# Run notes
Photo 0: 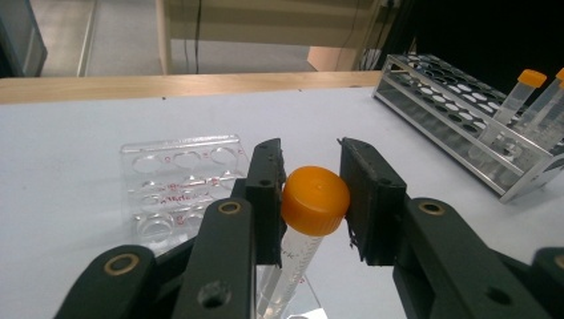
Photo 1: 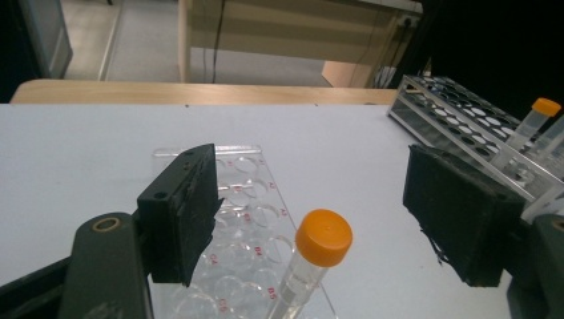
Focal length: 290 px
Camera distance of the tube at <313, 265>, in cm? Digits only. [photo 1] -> 11.3
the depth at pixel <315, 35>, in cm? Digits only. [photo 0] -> 160.4
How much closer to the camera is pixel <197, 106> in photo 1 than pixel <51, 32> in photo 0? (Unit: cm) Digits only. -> 155.9
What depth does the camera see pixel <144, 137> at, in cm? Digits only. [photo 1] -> 31.4
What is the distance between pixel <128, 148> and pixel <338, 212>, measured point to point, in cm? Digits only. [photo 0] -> 15.0
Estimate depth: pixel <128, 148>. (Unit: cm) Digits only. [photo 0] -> 18.2
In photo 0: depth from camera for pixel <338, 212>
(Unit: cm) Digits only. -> 8.9
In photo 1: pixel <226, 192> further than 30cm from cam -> No.
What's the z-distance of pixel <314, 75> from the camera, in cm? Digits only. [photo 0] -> 55.5
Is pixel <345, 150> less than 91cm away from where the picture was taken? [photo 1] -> Yes.
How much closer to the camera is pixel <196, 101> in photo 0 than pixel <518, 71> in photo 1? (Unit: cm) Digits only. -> 63.4
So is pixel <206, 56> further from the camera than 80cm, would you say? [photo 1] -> Yes.
